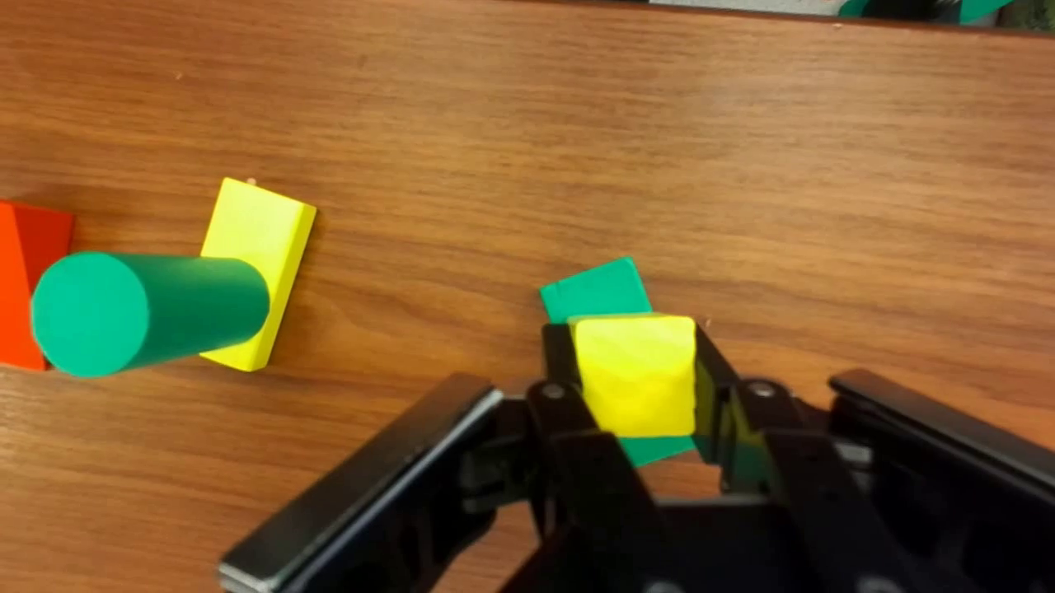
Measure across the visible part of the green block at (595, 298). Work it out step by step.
Real size ~ 2.9 cm
Endpoints: (548, 316), (642, 282)
Apparent size = sqrt((642 - 548)**2 + (316 - 282)**2) = 100 px
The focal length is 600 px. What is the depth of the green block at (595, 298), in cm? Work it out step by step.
Distance from the camera = focal length * real size / apparent size = 600 * 2.9 / 100 = 17.4 cm
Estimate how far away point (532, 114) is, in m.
0.209
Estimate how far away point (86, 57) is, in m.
0.223
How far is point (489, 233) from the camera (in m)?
0.212
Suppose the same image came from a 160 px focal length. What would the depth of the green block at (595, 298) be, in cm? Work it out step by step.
Distance from the camera = focal length * real size / apparent size = 160 * 2.9 / 100 = 4.6 cm
